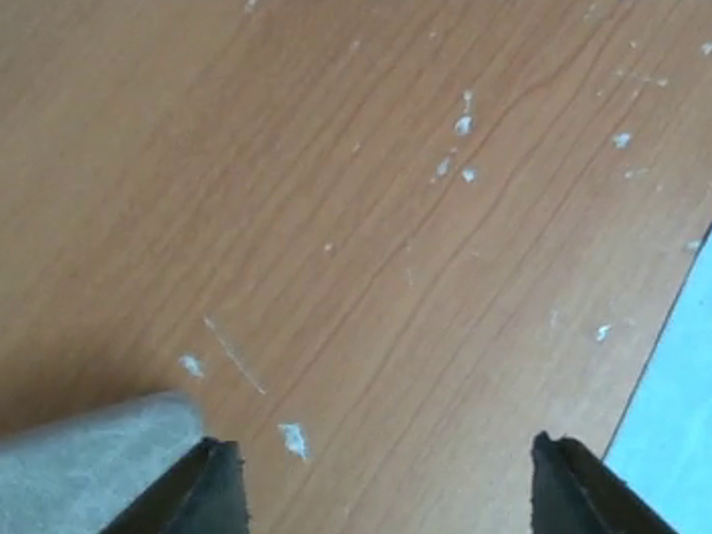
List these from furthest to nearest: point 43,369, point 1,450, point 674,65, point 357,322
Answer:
point 674,65, point 357,322, point 43,369, point 1,450

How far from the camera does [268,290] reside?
24.4 cm

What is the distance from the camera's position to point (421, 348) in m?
0.254

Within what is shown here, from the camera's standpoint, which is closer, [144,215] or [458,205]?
[144,215]

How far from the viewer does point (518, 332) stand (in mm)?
262

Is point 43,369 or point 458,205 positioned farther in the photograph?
point 458,205

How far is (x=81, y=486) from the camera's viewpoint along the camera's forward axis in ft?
0.651

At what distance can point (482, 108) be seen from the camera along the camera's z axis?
0.856 feet

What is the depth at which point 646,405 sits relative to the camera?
27.1cm

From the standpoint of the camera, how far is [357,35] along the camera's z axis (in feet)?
0.826

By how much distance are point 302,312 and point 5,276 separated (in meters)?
0.086

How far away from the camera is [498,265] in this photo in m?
0.261

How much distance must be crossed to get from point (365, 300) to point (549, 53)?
0.350ft

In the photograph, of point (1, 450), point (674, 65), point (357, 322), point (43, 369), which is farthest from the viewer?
point (674, 65)

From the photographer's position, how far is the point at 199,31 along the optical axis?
9.47 inches

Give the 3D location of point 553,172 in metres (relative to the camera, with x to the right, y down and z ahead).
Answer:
(0.067, -0.032, 0.266)

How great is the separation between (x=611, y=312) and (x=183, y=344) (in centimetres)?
14.2

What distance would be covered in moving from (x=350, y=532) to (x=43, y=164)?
14.3 centimetres

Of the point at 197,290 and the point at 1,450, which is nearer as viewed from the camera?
the point at 1,450

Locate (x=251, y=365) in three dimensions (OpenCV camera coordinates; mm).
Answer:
(-31, 29, 242)

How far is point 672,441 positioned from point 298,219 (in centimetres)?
14.9

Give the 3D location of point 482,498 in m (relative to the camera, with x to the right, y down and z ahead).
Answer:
(0.040, 0.073, 0.258)

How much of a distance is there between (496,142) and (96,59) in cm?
12.9
